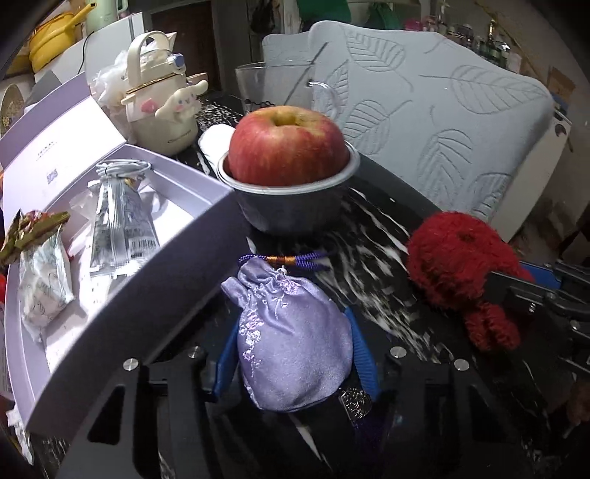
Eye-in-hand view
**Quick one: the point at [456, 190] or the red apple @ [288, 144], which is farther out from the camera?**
the point at [456, 190]

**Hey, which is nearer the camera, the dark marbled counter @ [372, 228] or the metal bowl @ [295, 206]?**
the metal bowl

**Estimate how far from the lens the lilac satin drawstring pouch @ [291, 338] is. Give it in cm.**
8.5 cm

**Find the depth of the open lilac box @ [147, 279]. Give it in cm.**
9.1 cm

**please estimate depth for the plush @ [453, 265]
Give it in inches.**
3.9 in

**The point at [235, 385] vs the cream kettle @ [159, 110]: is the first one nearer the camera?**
yes

